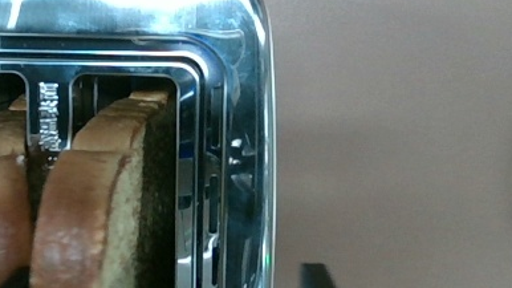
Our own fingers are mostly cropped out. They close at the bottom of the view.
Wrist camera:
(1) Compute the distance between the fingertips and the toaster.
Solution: 9.2 cm
